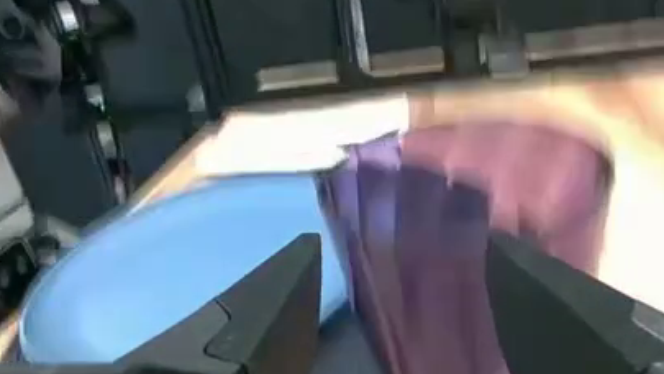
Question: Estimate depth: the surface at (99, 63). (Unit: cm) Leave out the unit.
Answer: 84.4

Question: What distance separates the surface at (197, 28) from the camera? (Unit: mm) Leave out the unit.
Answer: 735

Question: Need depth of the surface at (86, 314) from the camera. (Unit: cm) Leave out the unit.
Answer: 39.5

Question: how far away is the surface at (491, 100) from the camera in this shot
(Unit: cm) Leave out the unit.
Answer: 63.0

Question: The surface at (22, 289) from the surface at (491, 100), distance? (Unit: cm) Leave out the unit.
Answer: 51.4

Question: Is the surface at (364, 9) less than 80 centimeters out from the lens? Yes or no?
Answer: no

